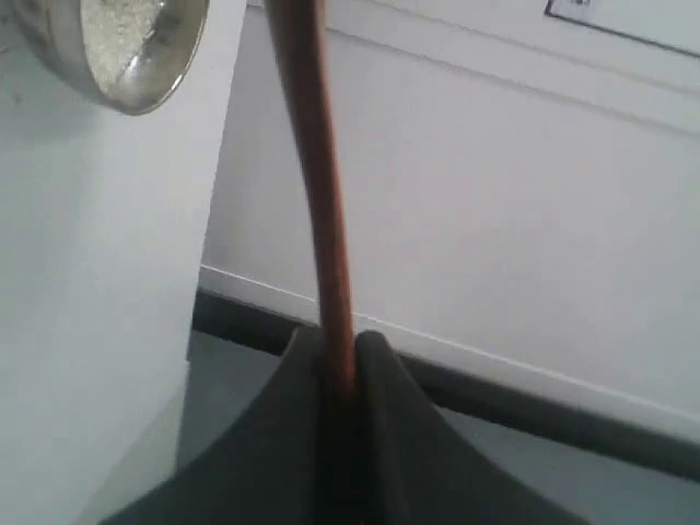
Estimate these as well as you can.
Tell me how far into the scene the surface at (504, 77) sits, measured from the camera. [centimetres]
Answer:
91.9 cm
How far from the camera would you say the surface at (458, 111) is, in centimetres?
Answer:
93.7 cm
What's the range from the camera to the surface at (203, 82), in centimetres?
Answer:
55.5 cm
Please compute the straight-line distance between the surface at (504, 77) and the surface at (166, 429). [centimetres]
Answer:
75.6 cm
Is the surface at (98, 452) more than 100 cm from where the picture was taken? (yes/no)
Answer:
No
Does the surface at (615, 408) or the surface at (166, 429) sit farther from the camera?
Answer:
The surface at (615, 408)
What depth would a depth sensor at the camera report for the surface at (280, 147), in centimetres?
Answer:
98.7 cm
